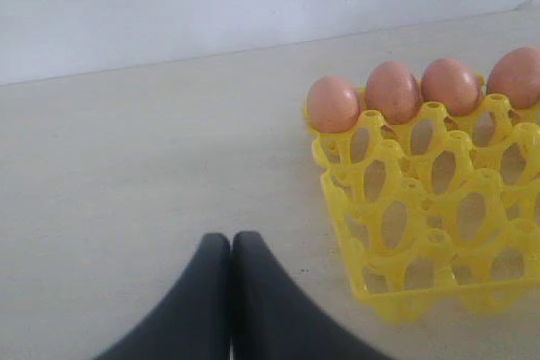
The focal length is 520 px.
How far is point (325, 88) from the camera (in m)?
0.324
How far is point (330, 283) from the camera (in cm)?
28.8
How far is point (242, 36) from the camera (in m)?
0.523
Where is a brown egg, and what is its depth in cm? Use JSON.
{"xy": [449, 81], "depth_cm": 31.5}
